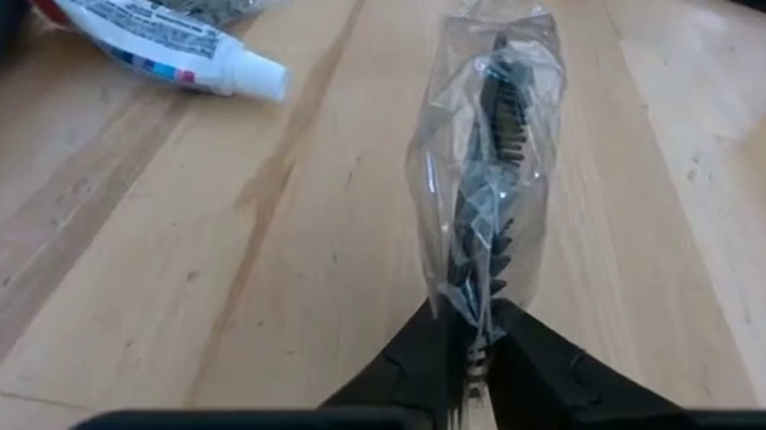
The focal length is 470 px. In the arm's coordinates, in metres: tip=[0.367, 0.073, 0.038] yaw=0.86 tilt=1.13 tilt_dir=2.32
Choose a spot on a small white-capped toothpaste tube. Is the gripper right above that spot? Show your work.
Small white-capped toothpaste tube: at (175, 48)
Where the gripper would land: (463, 315)
Error right in the picture ≈ -0.104 m
Error up in the picture ≈ 0.113 m
Picture right, in the arm's axes = (cos(yaw), sin(yaw)) = (cos(0.86), sin(0.86)) = (0.652, 0.758)
Picture up, in the arm's axes = (-sin(yaw), cos(yaw)) = (-0.758, 0.652)
Move = error right · picture right + error up · picture up = -0.104 · (0.652, 0.758) + 0.113 · (-0.758, 0.652) = (-0.153, -0.005) m
Goal = tip + move = (0.367, 0.073) + (-0.153, -0.005) = (0.214, 0.068) m
Distance to move = √((-0.153)² + (-0.005)²) = 0.153 m
Lined up (within 0.02 m)? 0.153 ≥ 0.02, so no
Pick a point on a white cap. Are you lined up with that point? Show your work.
White cap: at (258, 75)
Where the gripper would land: (463, 315)
Error right in the picture ≈ -0.072 m
Error up in the picture ≈ 0.113 m
Picture right, in the arm's axes = (cos(yaw), sin(yaw)) = (cos(0.86), sin(0.86)) = (0.652, 0.758)
Picture up, in the arm's axes = (-sin(yaw), cos(yaw)) = (-0.758, 0.652)
Move = error right · picture right + error up · picture up = -0.072 · (0.652, 0.758) + 0.113 · (-0.758, 0.652) = (-0.133, 0.019) m
Goal = tip + move = (0.367, 0.073) + (-0.133, 0.019) = (0.234, 0.092) m
Distance to move = √((-0.133)² + 0.019²) = 0.134 m
Lined up (within 0.02 m)? 0.134 ≥ 0.02, so no
